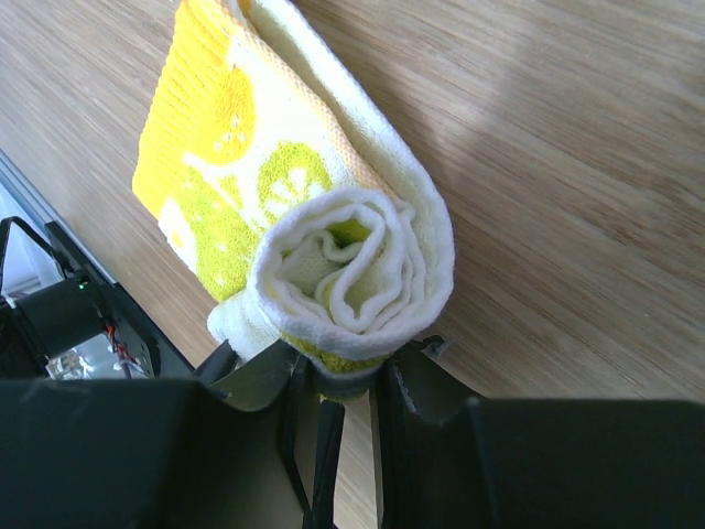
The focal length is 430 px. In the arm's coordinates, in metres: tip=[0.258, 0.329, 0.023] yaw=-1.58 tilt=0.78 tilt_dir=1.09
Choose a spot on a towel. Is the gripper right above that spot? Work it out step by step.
Towel: at (282, 187)
Spot straight below the gripper: (368, 300)
Error right in the image ~ -0.020 m
Error up in the image ~ 0.043 m
Image right, in the arm's axes = (cos(yaw), sin(yaw)) = (cos(-1.58), sin(-1.58)) = (-0.009, -1.000)
Image up, in the arm's axes = (-sin(yaw), cos(yaw)) = (1.000, -0.009)
Move = error right * image right + error up * image up = -0.020 * (-0.009, -1.000) + 0.043 * (1.000, -0.009) = (0.043, 0.020) m
New position = tip + move = (0.258, 0.329) + (0.043, 0.020) = (0.301, 0.349) m
Distance to move = sqrt(0.043**2 + 0.020**2) = 0.047 m
Lined up (within 0.02 m)? 0.047 >= 0.02, so no
